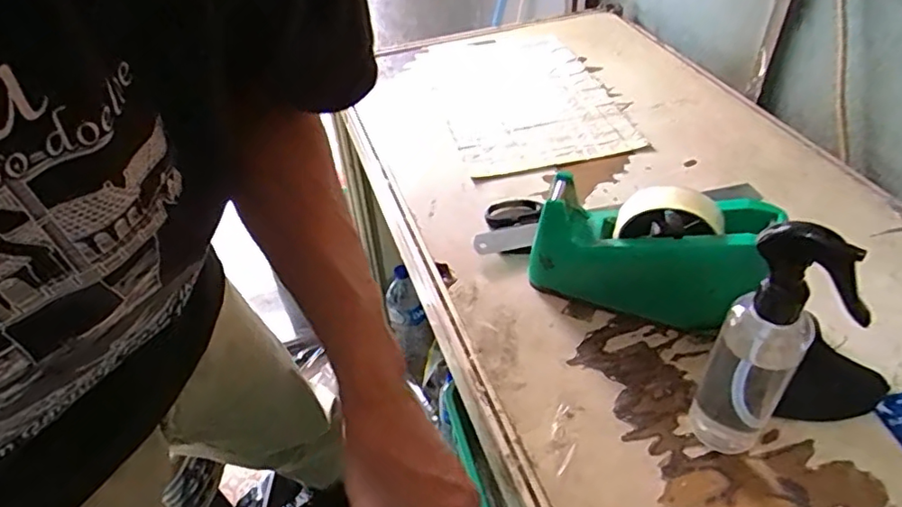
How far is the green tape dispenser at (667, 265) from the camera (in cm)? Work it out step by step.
Edge pixels: (534, 238), (768, 269)
Real size ≈ 20.5 cm
Size in pixels = √((768 − 534)² + (269 − 238)²) = 236 px
Focal length ≈ 590 px
Depth = focal length × real size / size in pixels = 590 × 20.5 / 236 = 51.2 cm
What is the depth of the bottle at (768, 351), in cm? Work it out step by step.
Edge pixels: (829, 228), (736, 453)
Real size ≈ 15.8 cm
Size in pixels = √((829 − 736)² + (453 − 228)²) = 243 px
Depth = focal length × real size / size in pixels = 590 × 15.8 / 243 = 38.4 cm
